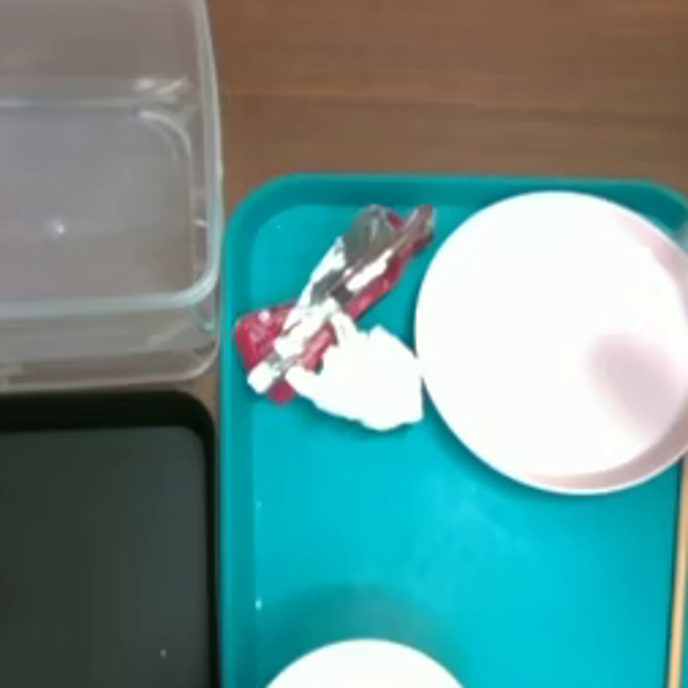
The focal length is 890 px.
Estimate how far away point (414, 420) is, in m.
0.492
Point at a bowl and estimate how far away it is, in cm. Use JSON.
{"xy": [376, 678], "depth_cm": 44.8}
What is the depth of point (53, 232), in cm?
50.2
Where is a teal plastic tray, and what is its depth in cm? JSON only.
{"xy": [387, 542], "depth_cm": 49.4}
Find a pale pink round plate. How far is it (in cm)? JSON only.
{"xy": [569, 346], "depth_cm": 53.5}
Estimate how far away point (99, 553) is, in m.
0.466
